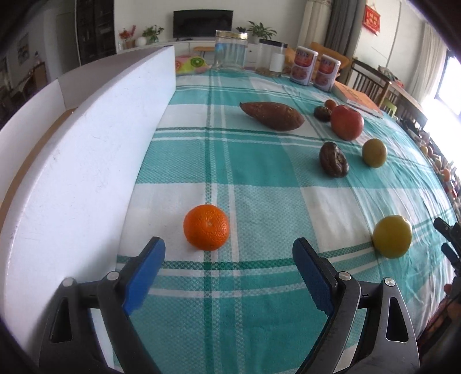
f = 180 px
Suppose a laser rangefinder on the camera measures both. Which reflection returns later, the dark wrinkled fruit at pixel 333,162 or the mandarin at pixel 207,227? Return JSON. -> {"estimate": "the dark wrinkled fruit"}
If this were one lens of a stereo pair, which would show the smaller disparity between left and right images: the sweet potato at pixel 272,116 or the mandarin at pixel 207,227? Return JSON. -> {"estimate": "the sweet potato"}
